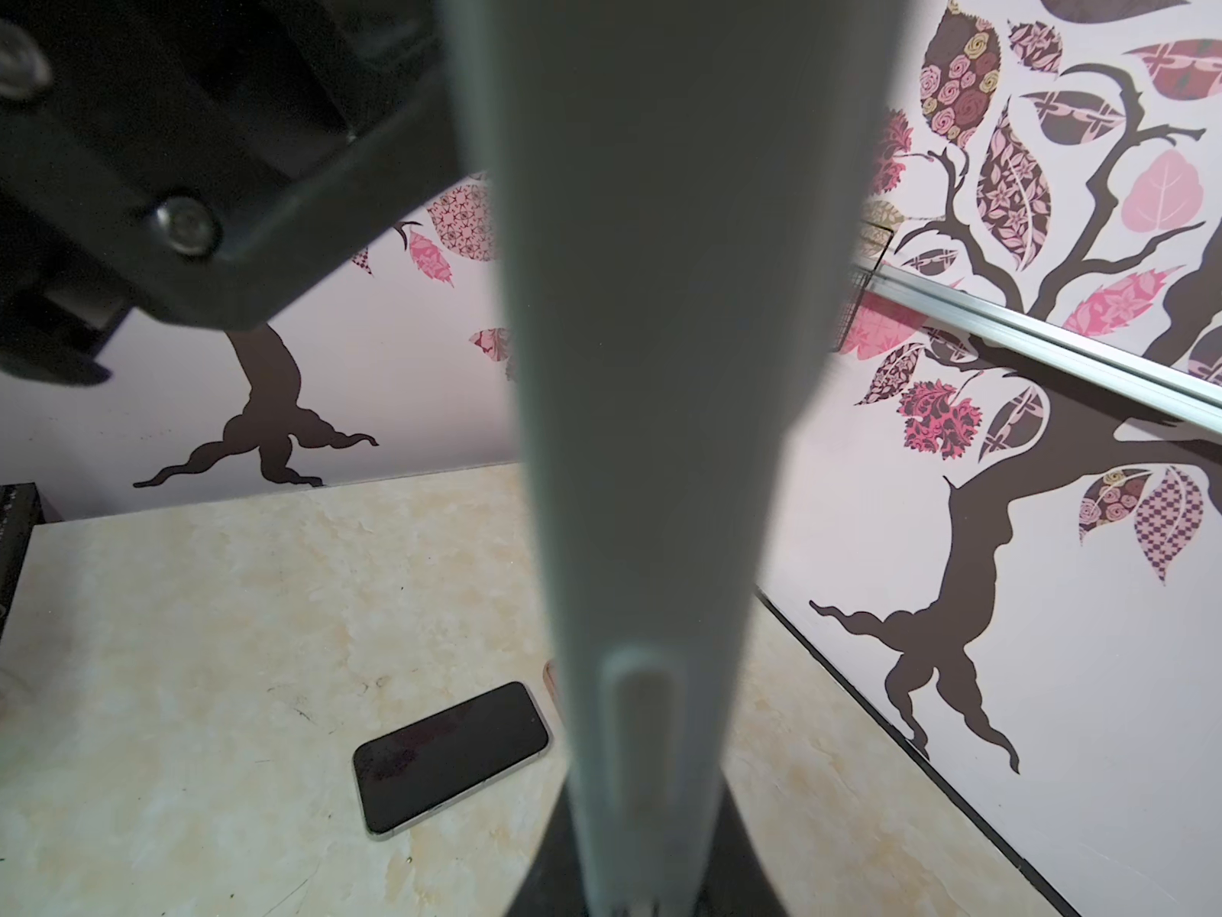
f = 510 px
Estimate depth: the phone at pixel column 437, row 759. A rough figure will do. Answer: Depth: 16 in.
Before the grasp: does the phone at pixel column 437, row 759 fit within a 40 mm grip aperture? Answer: Nope.
